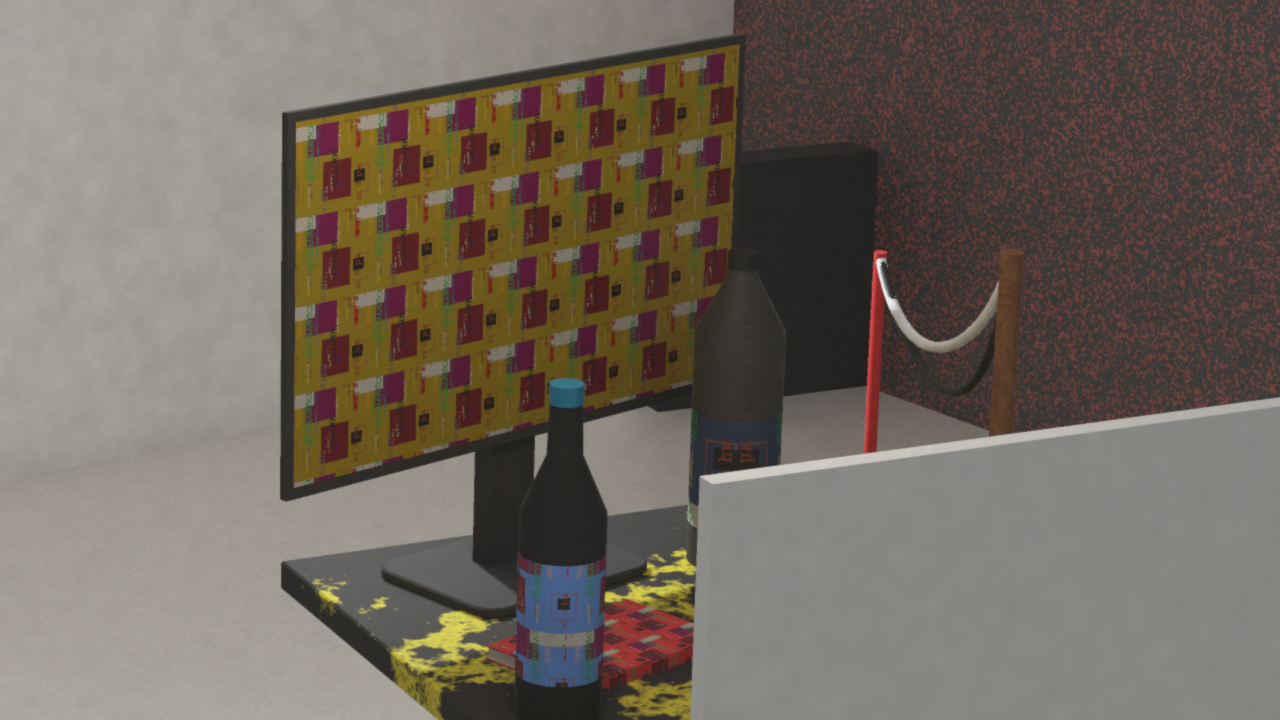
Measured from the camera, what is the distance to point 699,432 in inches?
140.73

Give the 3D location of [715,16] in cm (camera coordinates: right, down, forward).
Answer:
(13.9, -63.3, 685.8)

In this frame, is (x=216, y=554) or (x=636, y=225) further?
(x=216, y=554)

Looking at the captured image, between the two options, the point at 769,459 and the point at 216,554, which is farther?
the point at 216,554

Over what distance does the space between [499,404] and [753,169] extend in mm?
3063

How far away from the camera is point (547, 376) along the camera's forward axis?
354.3 cm

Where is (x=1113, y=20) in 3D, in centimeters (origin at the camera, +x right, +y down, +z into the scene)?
(78.3, -56.1, 614.8)

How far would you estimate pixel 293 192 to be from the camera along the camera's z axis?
10.709 feet

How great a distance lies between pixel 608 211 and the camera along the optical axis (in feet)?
11.649

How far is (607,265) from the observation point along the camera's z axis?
11.701 feet

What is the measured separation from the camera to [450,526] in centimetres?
595.6

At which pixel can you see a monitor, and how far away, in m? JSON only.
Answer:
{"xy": [499, 277], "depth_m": 3.467}

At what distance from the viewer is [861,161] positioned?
6629 mm

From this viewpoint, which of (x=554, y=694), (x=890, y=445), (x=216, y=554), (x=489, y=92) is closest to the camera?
(x=554, y=694)

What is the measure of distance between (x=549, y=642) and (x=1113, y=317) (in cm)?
321.3

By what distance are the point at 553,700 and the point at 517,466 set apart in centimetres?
41.0

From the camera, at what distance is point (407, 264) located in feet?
11.090

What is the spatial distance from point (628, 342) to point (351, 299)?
0.369 metres
